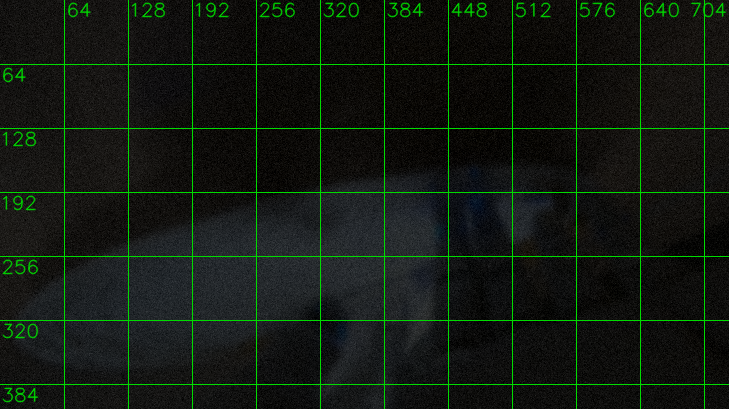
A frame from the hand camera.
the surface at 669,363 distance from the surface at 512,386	2.2 centimeters
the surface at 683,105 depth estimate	11.5 centimeters
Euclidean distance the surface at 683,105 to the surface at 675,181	7.1 centimeters
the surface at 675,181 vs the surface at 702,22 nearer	the surface at 702,22
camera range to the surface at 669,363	5.0 centimeters
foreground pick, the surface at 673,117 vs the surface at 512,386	the surface at 512,386
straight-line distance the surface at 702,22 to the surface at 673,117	4.2 centimeters
